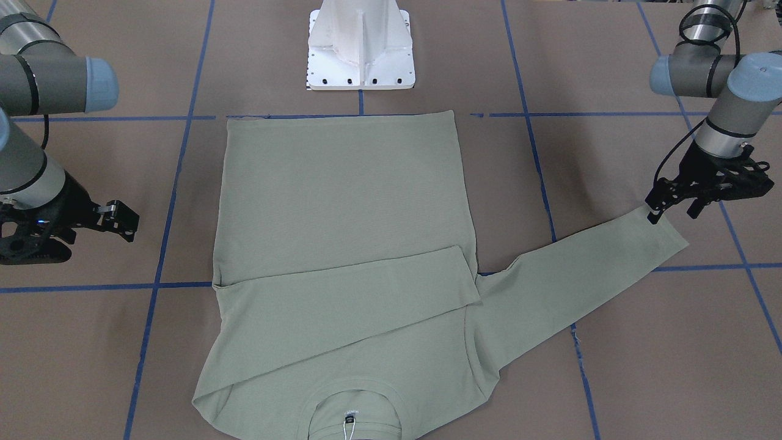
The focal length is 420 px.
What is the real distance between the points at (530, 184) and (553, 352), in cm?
36.4
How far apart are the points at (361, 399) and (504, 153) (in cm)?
60.9
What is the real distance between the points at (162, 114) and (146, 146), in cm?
9.1
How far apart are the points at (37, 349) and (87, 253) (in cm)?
18.7
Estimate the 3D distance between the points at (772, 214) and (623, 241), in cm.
36.4
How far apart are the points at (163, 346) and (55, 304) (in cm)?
22.6
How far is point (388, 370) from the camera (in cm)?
76.0
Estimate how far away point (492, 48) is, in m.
1.119
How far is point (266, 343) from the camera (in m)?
0.771
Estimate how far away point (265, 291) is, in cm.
81.1
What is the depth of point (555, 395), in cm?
75.5
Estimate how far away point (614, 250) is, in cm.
88.0
